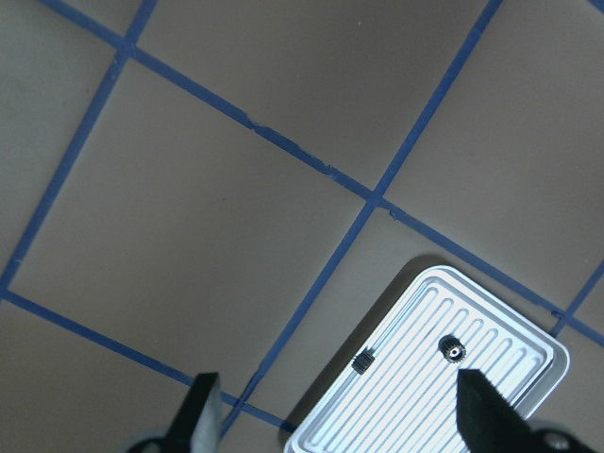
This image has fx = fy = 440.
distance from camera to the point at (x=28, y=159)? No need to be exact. About 0.37 m.
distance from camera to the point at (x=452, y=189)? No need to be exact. About 0.39 m.
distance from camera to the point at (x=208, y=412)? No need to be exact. About 0.13 m.
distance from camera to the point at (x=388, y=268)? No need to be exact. About 0.41 m.
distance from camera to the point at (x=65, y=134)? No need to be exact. About 0.36 m.
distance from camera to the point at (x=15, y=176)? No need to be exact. About 0.37 m.
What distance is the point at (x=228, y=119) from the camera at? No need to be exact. About 0.37 m.
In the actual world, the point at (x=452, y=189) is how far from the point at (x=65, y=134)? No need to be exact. About 0.34 m.
